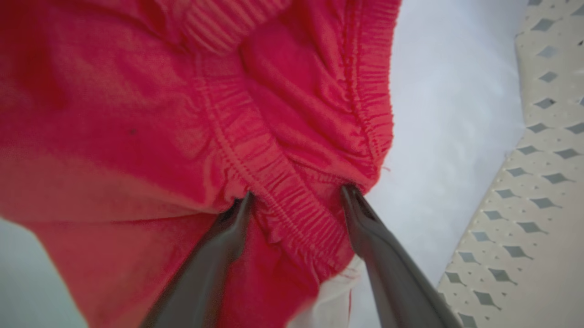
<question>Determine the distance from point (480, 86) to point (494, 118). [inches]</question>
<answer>Around 1.7 inches.</answer>
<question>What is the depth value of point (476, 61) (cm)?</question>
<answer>It's roughly 22.0 centimeters from the lens.</answer>
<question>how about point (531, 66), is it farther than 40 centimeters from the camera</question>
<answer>no</answer>
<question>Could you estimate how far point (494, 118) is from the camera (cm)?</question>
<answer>Maybe 23.8 centimeters.</answer>
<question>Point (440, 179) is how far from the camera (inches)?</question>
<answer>Somewhere near 9.2 inches.</answer>
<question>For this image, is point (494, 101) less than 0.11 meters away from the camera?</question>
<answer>no</answer>
